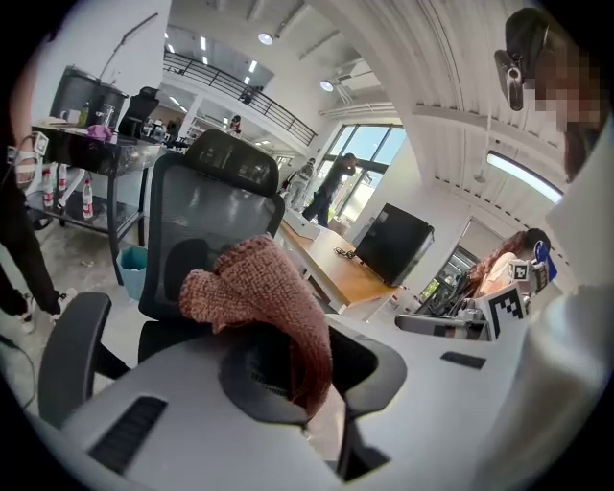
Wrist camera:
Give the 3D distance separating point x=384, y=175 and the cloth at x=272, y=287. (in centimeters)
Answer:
457.2 centimeters.
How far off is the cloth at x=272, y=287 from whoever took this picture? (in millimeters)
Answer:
59 millimeters.
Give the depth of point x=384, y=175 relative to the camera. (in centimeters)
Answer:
355.7 centimeters.
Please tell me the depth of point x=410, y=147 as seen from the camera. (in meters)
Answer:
3.058 meters.
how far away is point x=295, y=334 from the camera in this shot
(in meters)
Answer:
0.063 meters.
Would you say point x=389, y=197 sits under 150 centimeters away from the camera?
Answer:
No.
